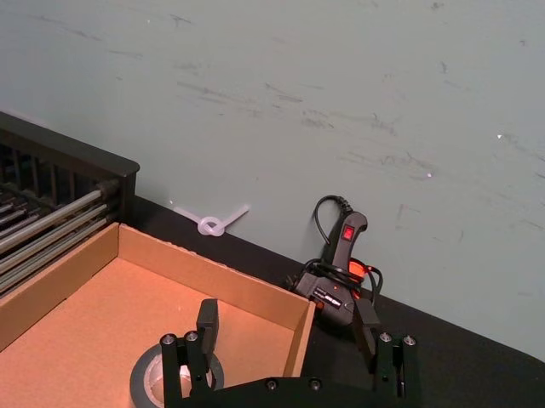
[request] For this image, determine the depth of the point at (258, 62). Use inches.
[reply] 12.6 inches
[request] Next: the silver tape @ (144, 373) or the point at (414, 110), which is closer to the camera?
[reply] The silver tape @ (144, 373)
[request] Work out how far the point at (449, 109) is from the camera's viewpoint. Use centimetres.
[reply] 28.3 centimetres
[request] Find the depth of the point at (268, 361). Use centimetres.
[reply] 27.3 centimetres
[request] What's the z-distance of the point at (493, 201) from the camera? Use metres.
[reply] 0.301 metres
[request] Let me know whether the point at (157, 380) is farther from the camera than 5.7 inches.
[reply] Yes
